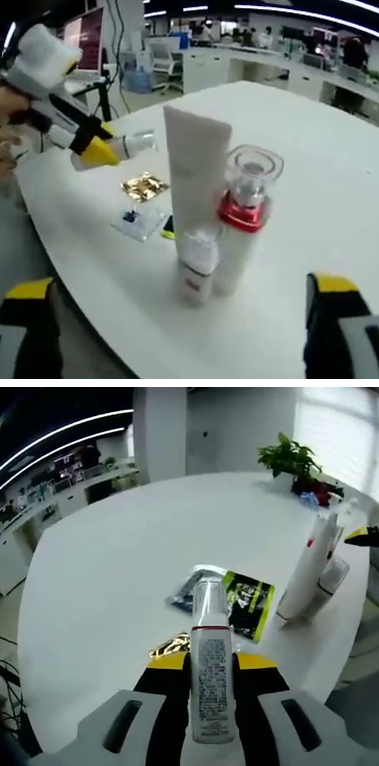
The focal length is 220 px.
Query: For pixel (279, 42) and pixel (84, 33), how much farther from the camera is the first?
Result: 338.4 cm
Query: Estimate the real-world distance between the red collar at (245, 220) and the tall white tube at (196, 169).
Result: 5.3 cm
Query: Check whether the distance from the camera to the red collar at (245, 220) is below 20 cm. Answer yes or no.
Result: Yes
